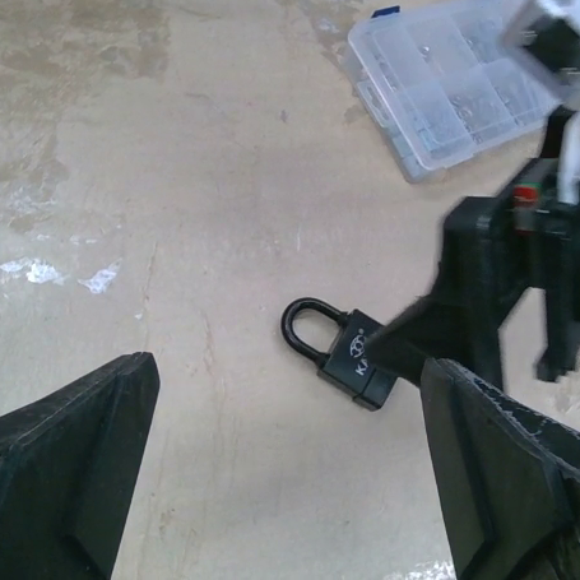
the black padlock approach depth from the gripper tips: 11.9 centimetres.
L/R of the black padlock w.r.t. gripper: Right.
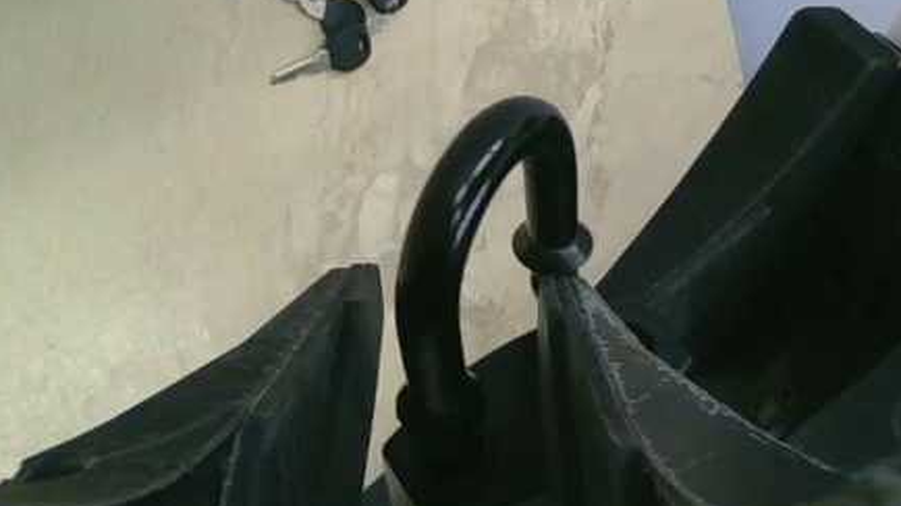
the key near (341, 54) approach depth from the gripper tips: 22.8 centimetres.
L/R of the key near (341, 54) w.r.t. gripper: Left.
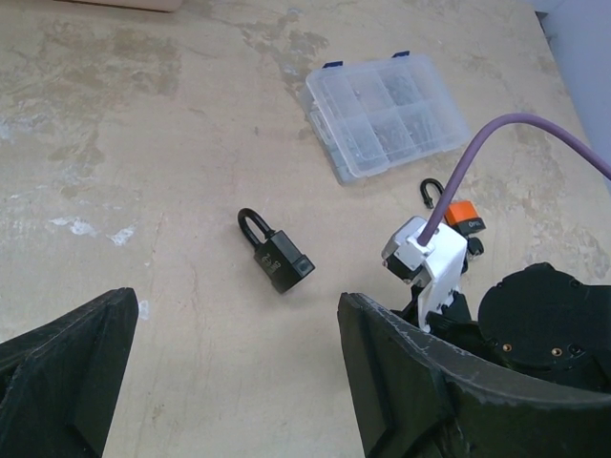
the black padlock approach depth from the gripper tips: 14.6 centimetres.
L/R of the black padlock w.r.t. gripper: Right.
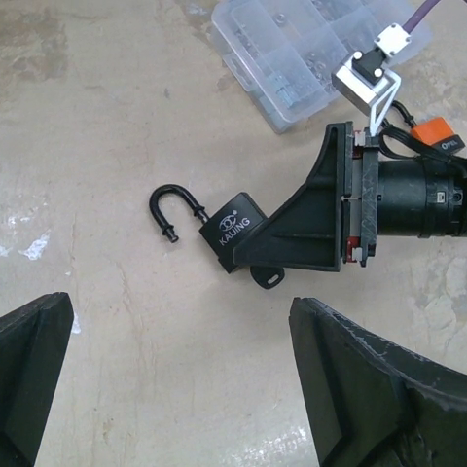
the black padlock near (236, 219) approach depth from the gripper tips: 17.2 centimetres.
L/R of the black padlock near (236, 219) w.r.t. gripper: Right.
